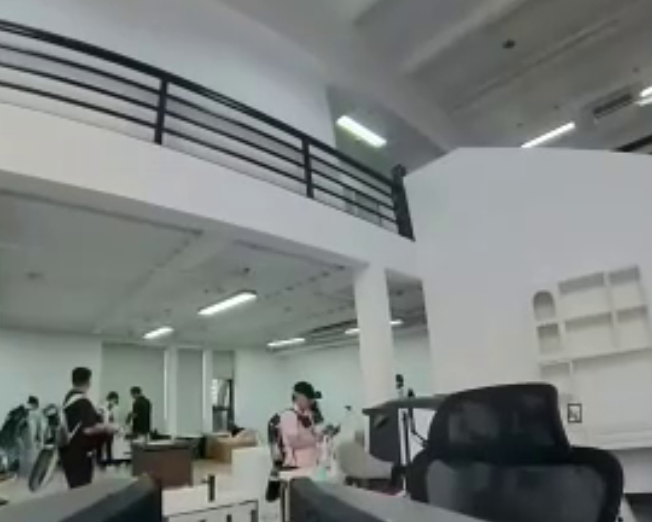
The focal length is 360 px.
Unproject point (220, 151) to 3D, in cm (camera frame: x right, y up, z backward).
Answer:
(-91.5, 101.7, -318.7)

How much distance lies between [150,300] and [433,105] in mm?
6165

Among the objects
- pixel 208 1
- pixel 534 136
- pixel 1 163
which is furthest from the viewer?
pixel 534 136

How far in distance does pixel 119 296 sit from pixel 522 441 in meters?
5.252

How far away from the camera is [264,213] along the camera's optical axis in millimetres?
3227

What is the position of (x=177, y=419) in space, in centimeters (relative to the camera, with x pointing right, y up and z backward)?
(-265.6, -294.1, -595.9)

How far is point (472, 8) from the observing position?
5.442 metres

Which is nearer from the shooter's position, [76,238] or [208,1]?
[76,238]

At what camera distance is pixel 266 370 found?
271.96 inches

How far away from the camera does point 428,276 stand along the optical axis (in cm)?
460.5

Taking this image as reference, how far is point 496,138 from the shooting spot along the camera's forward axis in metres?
7.281

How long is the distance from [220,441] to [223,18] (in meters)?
6.660

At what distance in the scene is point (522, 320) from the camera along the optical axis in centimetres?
365.4

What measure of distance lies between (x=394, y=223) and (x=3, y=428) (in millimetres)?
7154

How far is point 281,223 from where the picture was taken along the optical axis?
333.3 centimetres

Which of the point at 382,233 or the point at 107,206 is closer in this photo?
the point at 107,206

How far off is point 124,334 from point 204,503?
4.879m

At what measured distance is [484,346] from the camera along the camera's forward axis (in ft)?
12.652

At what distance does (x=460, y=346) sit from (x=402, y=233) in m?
1.716

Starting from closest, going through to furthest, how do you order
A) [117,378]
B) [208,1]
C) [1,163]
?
1. [1,163]
2. [208,1]
3. [117,378]

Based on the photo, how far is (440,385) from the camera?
4094 mm

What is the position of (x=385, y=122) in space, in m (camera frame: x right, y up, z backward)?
(1.029, 2.295, -6.123)
